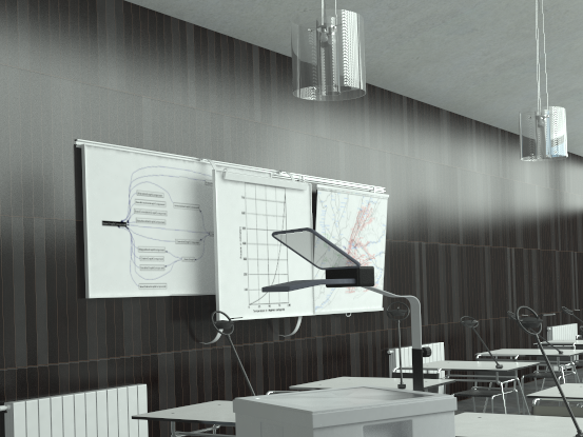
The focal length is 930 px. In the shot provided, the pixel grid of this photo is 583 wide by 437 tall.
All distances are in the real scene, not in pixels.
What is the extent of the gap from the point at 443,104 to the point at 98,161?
508 centimetres

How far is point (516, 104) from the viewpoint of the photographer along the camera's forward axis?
35.6ft

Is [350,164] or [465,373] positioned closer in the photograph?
[350,164]

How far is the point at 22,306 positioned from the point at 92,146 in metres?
1.13

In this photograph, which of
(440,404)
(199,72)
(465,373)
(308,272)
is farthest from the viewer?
(465,373)

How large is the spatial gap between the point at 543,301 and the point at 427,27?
5.62m

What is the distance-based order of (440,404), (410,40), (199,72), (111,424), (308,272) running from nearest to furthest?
(440,404), (111,424), (199,72), (308,272), (410,40)

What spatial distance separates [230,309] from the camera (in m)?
6.73

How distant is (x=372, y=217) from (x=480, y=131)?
310 cm

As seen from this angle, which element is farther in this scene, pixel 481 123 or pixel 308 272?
pixel 481 123

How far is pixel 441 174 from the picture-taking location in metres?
10.2

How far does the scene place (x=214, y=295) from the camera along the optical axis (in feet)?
22.8

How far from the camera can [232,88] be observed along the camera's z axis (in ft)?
24.1

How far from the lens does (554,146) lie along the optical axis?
6838mm

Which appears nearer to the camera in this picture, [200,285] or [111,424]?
[111,424]

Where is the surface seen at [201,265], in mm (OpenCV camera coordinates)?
(-640, 344, 6801)

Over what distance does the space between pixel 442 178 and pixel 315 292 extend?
9.59 feet

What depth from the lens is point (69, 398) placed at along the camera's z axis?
569 centimetres

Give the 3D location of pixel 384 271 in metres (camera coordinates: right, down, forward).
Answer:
(0.90, 0.51, 9.00)

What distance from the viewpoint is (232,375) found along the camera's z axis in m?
7.05

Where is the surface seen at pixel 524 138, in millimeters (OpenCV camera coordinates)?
(1748, -604, 6946)

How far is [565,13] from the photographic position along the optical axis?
8.57 m

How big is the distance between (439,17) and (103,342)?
400 centimetres
